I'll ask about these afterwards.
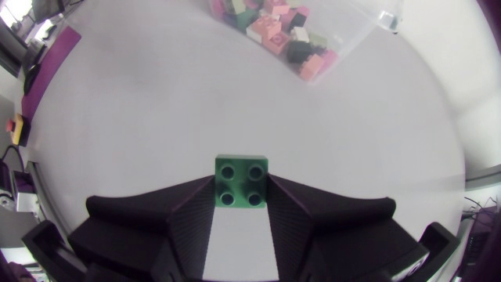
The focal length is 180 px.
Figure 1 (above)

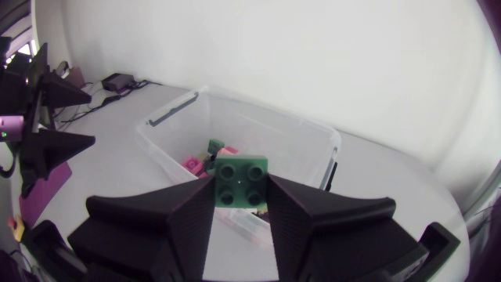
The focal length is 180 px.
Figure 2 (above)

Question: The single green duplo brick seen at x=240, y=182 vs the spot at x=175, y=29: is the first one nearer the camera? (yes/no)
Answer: yes

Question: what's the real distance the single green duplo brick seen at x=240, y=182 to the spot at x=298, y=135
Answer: around 20.9 cm

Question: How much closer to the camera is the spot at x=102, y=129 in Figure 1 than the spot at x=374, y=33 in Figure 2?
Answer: 9.4 cm

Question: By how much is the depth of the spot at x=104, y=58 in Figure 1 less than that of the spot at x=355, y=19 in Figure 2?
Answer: 6.2 cm

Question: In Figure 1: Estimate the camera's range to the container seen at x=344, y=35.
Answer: around 13.5 cm

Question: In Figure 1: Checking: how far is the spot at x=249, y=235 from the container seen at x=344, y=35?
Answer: around 24.9 cm

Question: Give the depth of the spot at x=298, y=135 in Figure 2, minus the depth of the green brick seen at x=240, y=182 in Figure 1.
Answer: 18.7 cm

